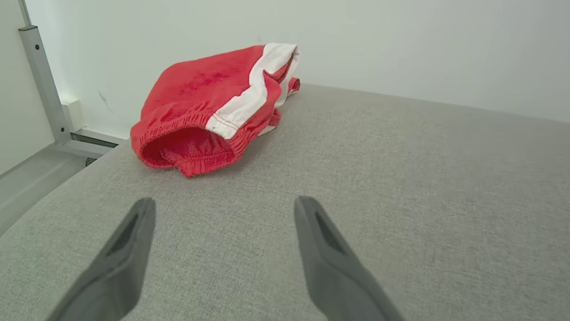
The actual distance between pixel x=423, y=79 and the garment near x=206, y=111 is close to 49.6 centimetres.
The distance between the lens and the garment near x=206, y=111 is 29.2 centimetres.
The straight-line distance between pixel x=191, y=227 and pixel x=491, y=188 is 24.5 centimetres.
Ranking pixel x=199, y=258 and pixel x=156, y=145 by depth, the farther comes out as pixel x=156, y=145.
Between pixel x=127, y=36 and pixel x=156, y=145, the distance is 61.0 centimetres.
As the crow flies, pixel x=199, y=258 to pixel x=303, y=320 is 8.3 centimetres.
The estimated depth of pixel x=191, y=227 from the camera is 25.8 centimetres.
